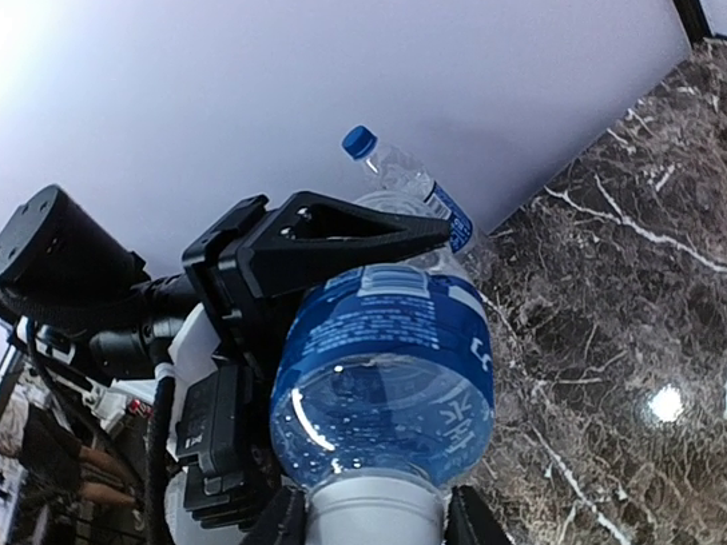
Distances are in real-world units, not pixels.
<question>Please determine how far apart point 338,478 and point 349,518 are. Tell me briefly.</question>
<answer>Roughly 1.1 cm.</answer>
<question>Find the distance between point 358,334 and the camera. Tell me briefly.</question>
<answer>Somewhere near 12.6 cm.</answer>
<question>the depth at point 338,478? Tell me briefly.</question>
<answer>Roughly 9.2 cm from the viewpoint.</answer>
